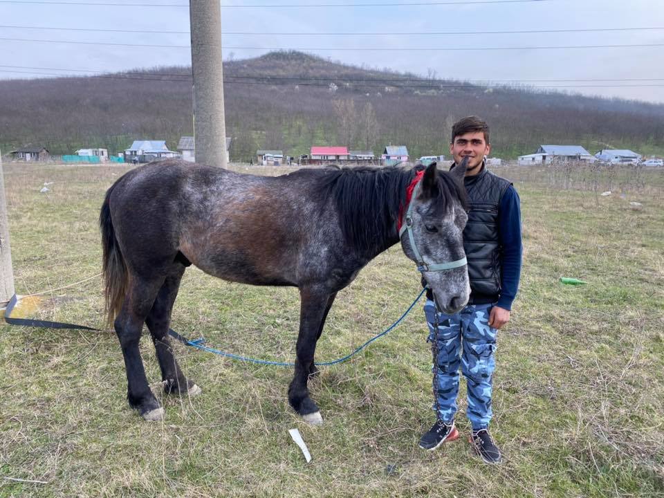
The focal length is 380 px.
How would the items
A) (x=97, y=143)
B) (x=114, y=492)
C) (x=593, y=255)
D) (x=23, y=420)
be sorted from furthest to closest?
1. (x=97, y=143)
2. (x=593, y=255)
3. (x=23, y=420)
4. (x=114, y=492)

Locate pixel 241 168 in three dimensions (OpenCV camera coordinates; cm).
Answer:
(-772, -689, 3231)

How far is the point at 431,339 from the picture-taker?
2.71 m

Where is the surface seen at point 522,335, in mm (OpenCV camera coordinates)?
(2194, 999, 4352)

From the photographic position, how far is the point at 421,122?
257 feet

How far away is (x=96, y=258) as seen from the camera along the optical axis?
22.9 ft

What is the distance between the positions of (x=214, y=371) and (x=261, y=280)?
3.89 feet

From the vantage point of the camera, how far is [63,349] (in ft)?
12.4

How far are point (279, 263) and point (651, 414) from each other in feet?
10.3

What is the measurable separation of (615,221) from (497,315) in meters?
10.8

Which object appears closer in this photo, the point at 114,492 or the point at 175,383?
the point at 114,492

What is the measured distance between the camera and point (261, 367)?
3688 millimetres

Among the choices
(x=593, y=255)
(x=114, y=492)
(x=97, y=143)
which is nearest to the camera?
(x=114, y=492)

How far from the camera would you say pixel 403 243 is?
8.46ft

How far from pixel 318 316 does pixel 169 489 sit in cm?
142

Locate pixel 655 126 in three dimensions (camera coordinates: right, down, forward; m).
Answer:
(61.16, -23.09, 71.50)

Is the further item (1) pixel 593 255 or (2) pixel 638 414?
(1) pixel 593 255

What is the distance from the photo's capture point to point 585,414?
290 centimetres

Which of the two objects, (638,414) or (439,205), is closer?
(439,205)

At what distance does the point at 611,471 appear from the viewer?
2424 mm

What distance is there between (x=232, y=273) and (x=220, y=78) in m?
2.81

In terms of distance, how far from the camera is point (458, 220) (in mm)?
2307

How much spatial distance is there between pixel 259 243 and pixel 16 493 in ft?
6.77
